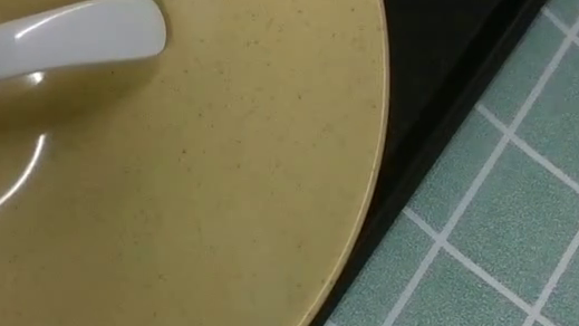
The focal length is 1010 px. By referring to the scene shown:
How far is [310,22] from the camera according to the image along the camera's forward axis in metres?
0.274

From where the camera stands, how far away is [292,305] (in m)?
0.241

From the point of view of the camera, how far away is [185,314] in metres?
0.255

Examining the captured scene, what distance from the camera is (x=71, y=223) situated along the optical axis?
28.4cm

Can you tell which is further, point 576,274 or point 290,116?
point 576,274

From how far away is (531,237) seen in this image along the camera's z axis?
0.361 m

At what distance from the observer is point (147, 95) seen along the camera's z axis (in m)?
0.299

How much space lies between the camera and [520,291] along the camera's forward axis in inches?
13.89

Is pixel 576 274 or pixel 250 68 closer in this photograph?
pixel 250 68

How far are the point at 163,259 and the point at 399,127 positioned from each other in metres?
0.115

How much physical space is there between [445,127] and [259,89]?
0.329ft

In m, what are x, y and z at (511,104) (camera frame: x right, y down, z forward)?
(0.078, -0.020, 0.374)

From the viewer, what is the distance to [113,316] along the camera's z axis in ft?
0.856

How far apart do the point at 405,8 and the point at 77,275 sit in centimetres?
16.1

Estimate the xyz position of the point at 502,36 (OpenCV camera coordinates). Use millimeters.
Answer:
(75, -45, 377)

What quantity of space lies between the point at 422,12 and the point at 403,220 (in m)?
0.076

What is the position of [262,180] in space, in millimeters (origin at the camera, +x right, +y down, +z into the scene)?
(-7, 5, 269)

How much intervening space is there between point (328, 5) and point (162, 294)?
0.088 m

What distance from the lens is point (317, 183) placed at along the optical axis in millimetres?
260

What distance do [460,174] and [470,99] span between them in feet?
0.090

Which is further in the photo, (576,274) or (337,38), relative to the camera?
(576,274)
